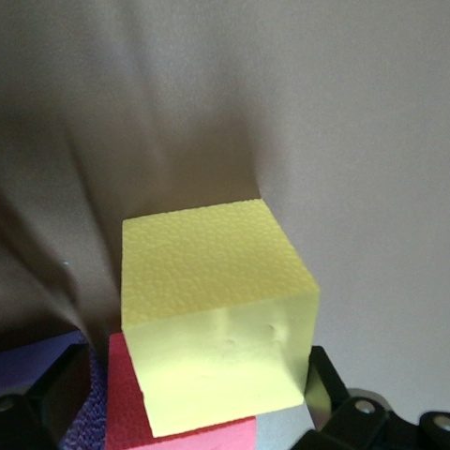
Operator: If the yellow block near (219,292) tows the red block near (127,426) behind it, which way is the pair heading in the image, left or right?
Robot: right
Operator: With image x growing to the right, if the target is the yellow block near (219,292) and the gripper is at the red block near (127,426), is the error (target x minus gripper x) negative or positive?
Robot: positive
Operator: Measuring in pixels up from the bottom edge of the photo, is the red block near (127,426) at a lesser height than the yellow block near (219,292)?
Robot: yes
Operator: Scanning upward from the bottom edge of the image, which of the red block near (127,426) or the yellow block near (219,292) do you hit first?
Robot: the red block
